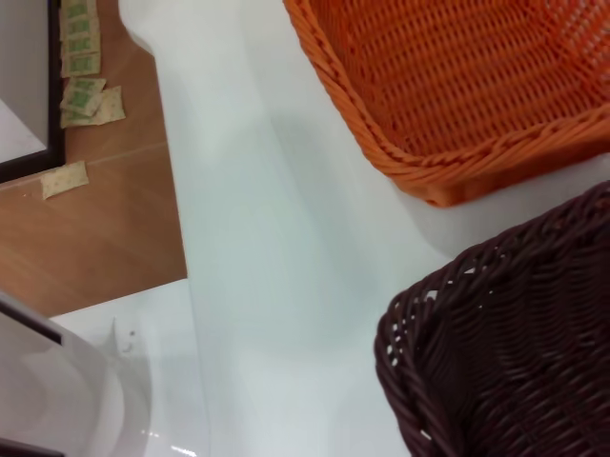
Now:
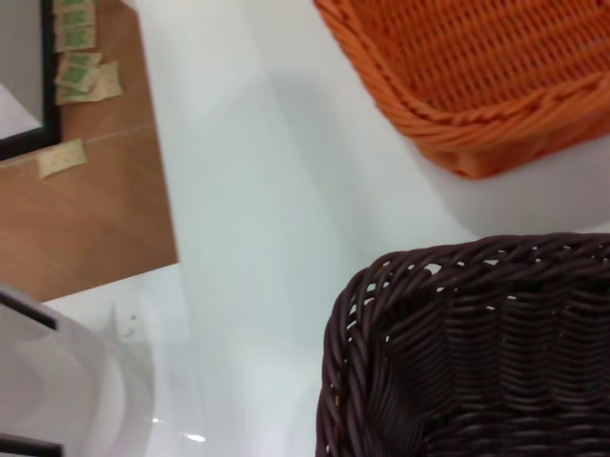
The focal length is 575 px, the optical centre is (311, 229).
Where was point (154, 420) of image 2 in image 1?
[150, 433]
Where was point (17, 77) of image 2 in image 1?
[24, 101]
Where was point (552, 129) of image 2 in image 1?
[501, 170]
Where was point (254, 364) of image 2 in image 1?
[252, 367]
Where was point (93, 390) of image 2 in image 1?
[94, 402]
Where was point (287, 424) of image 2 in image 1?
[280, 419]
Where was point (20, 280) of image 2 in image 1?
[21, 297]
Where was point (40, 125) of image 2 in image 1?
[45, 148]
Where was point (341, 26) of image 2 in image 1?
[333, 82]
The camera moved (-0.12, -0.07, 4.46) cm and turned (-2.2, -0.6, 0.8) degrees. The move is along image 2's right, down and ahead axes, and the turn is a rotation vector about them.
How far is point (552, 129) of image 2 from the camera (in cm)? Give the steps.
In image 1: (501, 170)
Lens distortion: small
With the camera's turn undone = (501, 170) rotated by (2.2, 0.6, -0.8) degrees = (508, 145)
Shift in x = 508 - 552 = -44 px
Pixels from centre = 508 - 311 = 197 px
Depth = (focal length * move right - pixels from centre * move ahead) / shift = (575 * (-0.12) - 197 * 4.46) / (-44) = (-69 - 878.62) / (-44) = -947.62 / (-44) = 21.5 cm
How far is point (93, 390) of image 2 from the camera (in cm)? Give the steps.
In image 1: (94, 402)
Lens distortion: small
With the camera's turn undone = (94, 402) rotated by (2.2, 0.6, -0.8) degrees = (105, 380)
Shift in x = 105 - 93 = 12 px
Pixels from centre = 105 - 311 = -206 px
Depth = (focal length * move right - pixels from centre * move ahead) / shift = (575 * (-0.12) - (-206) * 4.46) / 12 = (-69 - (-918.76)) / 12 = 849.76 / 12 = 70.8 cm
